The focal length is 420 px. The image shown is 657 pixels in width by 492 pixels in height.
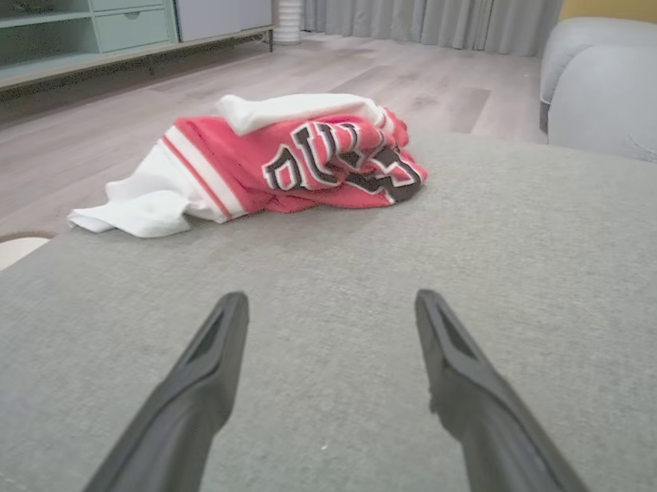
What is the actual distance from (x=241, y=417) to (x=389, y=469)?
62mm

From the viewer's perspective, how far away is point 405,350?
0.631 ft

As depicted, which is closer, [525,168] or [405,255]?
[405,255]

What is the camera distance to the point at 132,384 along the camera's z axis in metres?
0.184

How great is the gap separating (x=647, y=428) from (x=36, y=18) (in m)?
2.015

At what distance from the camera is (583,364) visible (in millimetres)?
183

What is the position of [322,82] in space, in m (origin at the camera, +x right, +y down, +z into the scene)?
(-0.031, -0.854, 2.262)

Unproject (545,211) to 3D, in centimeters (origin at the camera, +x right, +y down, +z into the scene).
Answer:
(14.7, -2.3, 28.7)

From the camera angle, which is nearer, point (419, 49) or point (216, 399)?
point (216, 399)

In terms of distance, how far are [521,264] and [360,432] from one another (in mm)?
138

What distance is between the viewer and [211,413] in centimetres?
7.8

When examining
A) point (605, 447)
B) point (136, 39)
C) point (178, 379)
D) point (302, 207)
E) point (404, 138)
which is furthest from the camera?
point (136, 39)

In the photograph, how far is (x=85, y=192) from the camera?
3.706 feet

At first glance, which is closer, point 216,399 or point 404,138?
point 216,399

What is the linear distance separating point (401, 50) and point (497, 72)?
81.6 cm

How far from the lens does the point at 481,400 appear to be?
70mm

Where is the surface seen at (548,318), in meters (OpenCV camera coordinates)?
(0.108, 0.036, 0.205)

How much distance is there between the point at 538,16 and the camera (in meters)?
3.133

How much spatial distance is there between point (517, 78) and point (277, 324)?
2817mm

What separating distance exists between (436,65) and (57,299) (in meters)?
2.948

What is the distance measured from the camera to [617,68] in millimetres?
981

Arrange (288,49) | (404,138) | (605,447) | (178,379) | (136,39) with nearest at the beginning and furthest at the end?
(178,379) < (605,447) < (404,138) < (136,39) < (288,49)

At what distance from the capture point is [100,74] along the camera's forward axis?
2.179 meters
